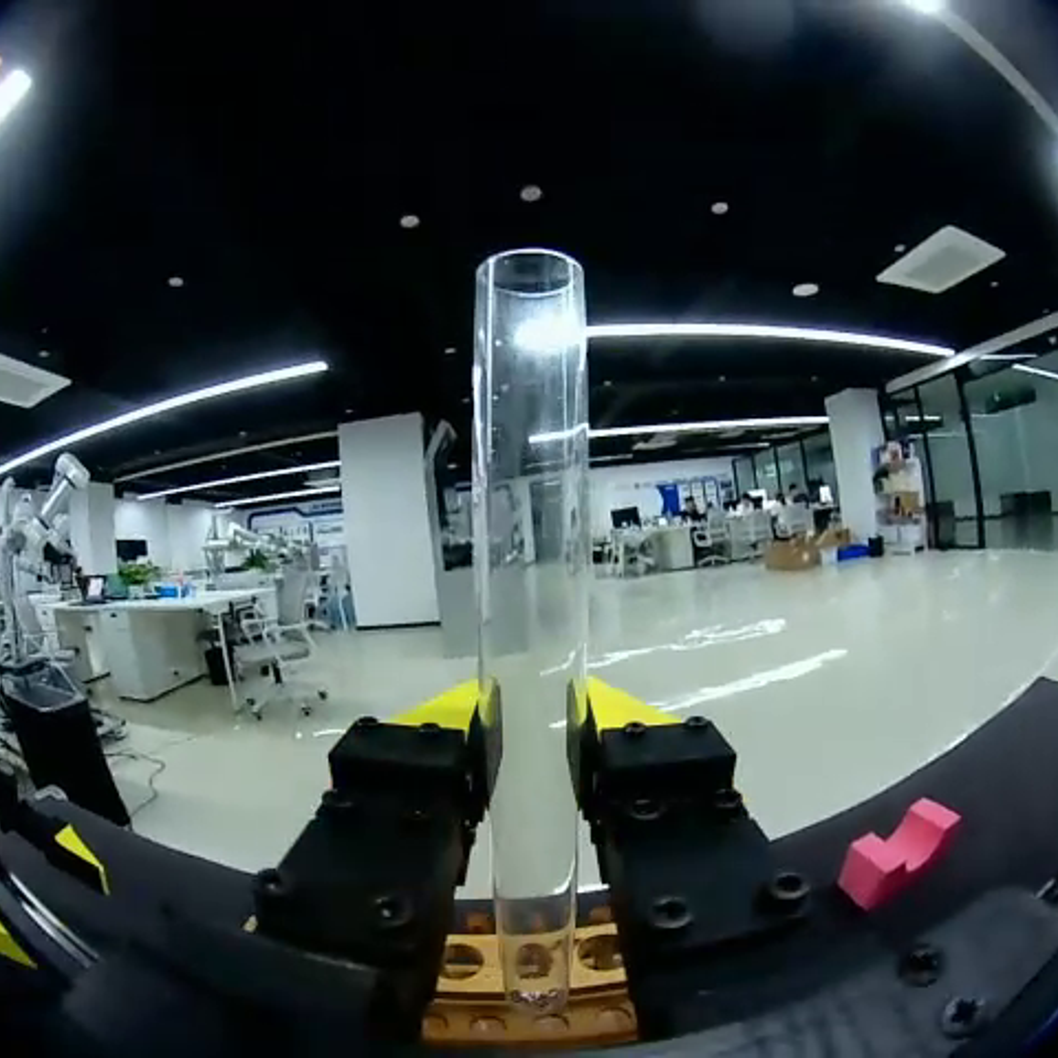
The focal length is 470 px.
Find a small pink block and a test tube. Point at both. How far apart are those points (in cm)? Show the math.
Small pink block: at (871, 849), depth ≈ 17.4 cm
Test tube: at (527, 329), depth ≈ 8.7 cm
Offset in the image plane ≈ 31.6 cm
Depth offset = 17.4 - 8.7 = 8.7 cm
Total distance = √(offset in the image plane² + depth offset²) = √(31.6² + 8.7²) = 32.8 cm
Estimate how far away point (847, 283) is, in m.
2.991
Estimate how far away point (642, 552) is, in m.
5.748
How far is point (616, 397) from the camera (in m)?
5.108
